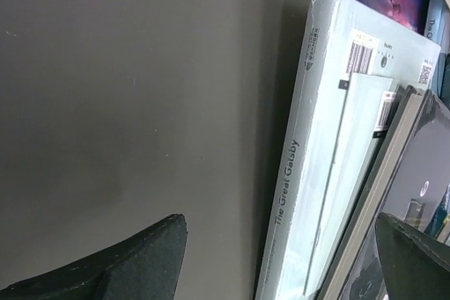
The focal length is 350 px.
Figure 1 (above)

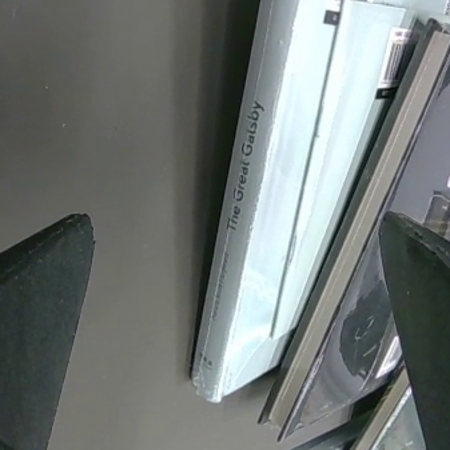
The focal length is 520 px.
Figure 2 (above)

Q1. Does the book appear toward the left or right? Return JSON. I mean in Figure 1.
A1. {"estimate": "right"}

